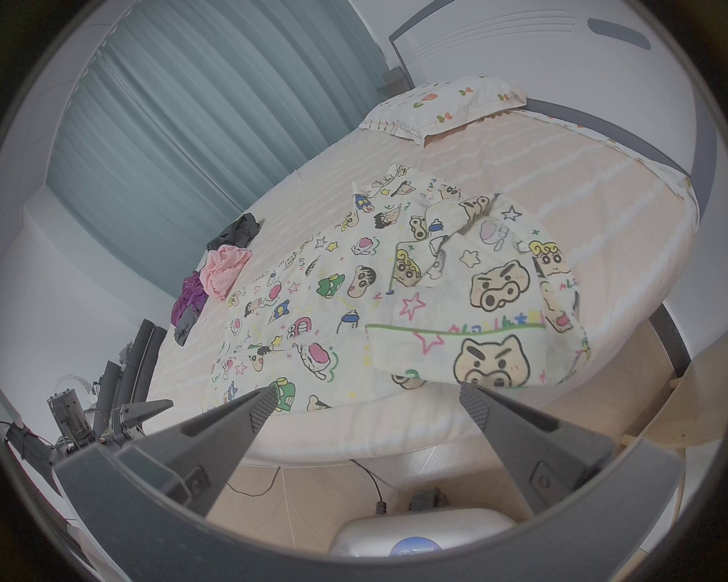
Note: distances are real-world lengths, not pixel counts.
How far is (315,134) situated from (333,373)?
5.413 ft

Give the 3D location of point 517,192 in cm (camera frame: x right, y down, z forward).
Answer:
(22.8, -14.7, 22.6)

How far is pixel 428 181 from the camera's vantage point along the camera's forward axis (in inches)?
12.16

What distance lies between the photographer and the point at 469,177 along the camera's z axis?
0.945 feet

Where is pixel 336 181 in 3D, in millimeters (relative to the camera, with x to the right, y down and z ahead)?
(-84, -345, 566)

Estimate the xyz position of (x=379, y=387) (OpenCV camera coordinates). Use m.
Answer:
(0.015, 0.092, 0.175)

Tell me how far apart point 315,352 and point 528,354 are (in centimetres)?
20.8

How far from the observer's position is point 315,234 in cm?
42.7

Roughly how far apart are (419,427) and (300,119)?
5.721ft

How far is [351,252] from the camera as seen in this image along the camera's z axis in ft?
1.047

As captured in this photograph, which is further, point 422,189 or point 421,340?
point 422,189

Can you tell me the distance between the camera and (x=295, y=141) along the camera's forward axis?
1.206 m

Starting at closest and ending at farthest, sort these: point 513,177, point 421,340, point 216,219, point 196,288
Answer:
1. point 421,340
2. point 513,177
3. point 196,288
4. point 216,219

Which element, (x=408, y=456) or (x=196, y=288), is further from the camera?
(x=196, y=288)

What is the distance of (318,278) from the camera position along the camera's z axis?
0.318 m

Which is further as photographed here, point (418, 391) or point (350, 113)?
point (350, 113)

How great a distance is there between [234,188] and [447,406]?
1.898m

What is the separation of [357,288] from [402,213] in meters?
0.139

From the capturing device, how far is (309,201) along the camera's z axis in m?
0.581

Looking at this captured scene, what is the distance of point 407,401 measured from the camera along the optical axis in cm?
17.0

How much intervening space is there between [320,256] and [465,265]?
25.1cm

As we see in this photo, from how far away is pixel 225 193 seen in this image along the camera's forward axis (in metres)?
1.332

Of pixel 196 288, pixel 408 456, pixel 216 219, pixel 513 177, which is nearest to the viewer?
pixel 513 177
